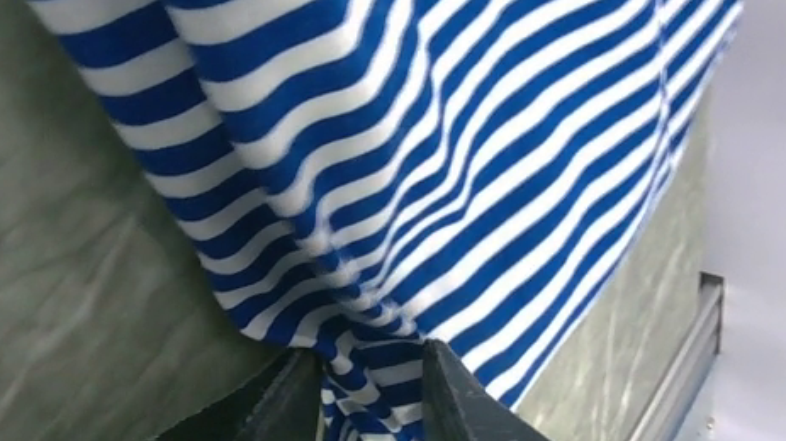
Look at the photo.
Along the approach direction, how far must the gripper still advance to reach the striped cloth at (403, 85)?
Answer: 0.5 inches
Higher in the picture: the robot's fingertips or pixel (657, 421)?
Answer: the robot's fingertips
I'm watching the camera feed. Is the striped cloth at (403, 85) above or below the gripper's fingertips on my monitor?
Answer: above
